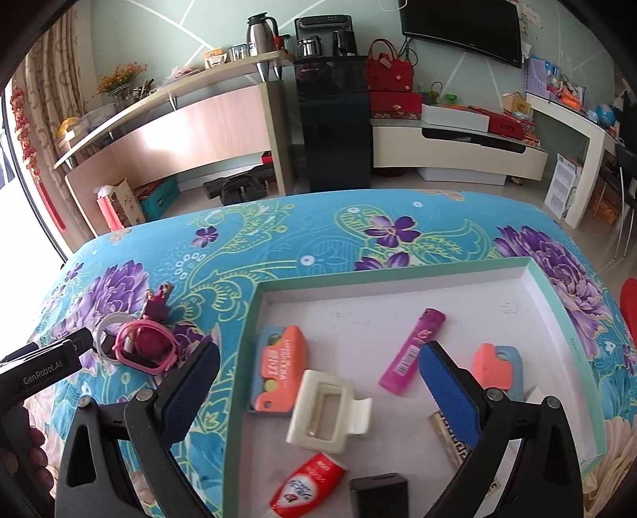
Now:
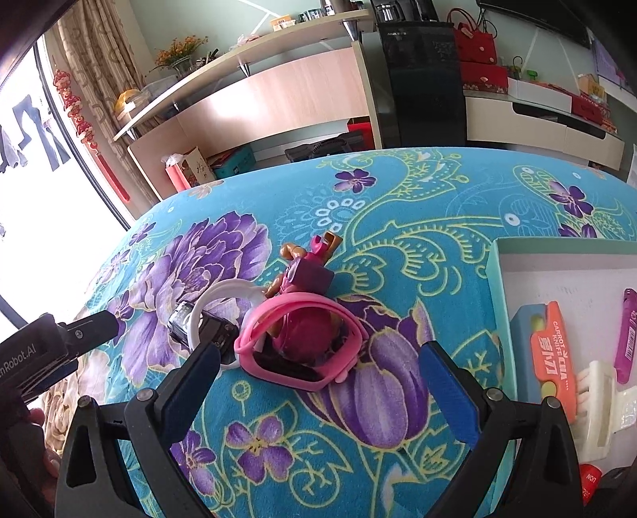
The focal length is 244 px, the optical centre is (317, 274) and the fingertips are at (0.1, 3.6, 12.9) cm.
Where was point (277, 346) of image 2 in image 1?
[137, 349]
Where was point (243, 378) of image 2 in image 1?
[126, 371]
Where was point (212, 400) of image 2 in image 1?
[112, 385]
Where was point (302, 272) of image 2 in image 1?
[149, 307]
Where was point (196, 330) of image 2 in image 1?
[100, 341]
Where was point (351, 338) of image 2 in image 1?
[172, 347]
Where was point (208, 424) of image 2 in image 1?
[109, 399]
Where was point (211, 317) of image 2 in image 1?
[109, 334]
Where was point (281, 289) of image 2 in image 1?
[143, 317]
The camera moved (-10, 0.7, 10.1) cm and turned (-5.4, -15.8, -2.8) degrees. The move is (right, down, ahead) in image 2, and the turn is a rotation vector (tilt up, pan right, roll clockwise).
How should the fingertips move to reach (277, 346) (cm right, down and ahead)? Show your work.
Match in image 1: (137, 349)
Lens distortion: too large to triangulate
Depth: about 12.5 cm
Right of the camera: about -2.1 cm
Down from the camera: about 3.9 cm
Offset = (right, down, depth) - fingertips = (-2.1, 3.9, 12.5) - (0.1, 3.6, 12.9) = (-2.2, 0.3, -0.4) cm
Between the fingers? maybe
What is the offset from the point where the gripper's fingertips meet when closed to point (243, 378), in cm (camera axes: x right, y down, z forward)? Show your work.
Match in image 1: (126, 371)
Lens distortion: too large to triangulate
Depth: about 14.1 cm
Right of the camera: about -4.8 cm
Down from the camera: about 6.7 cm
Offset = (right, down, depth) - fingertips = (-4.8, 6.7, 14.1) - (0.1, 3.6, 12.9) = (-4.9, 3.1, 1.2) cm
Between the fingers? no
